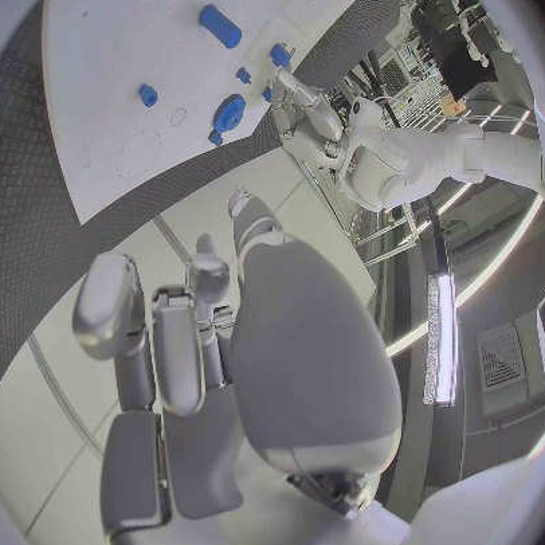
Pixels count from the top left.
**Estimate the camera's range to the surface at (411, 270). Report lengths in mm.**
2317 mm

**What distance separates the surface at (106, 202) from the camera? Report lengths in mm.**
173 mm

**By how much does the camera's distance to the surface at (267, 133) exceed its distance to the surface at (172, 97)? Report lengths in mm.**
360 mm

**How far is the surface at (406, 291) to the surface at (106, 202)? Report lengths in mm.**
3058 mm

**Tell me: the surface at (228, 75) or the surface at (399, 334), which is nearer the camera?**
the surface at (228, 75)

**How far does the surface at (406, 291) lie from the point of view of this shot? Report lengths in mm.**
2280 mm

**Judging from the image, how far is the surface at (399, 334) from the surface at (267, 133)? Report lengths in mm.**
2621 mm

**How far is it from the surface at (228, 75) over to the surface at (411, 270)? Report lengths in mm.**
3045 mm

